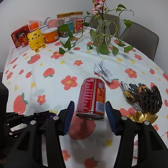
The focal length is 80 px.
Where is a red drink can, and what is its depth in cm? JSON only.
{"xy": [91, 98], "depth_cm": 15.8}
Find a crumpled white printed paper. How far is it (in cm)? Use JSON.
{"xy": [102, 70], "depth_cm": 25.5}
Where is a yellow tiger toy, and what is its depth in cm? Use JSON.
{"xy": [36, 38], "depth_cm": 33.0}
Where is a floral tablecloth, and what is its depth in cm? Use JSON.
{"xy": [50, 82], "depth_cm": 25.0}
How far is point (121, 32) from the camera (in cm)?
83.8
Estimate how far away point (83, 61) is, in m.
0.315
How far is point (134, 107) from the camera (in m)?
0.211
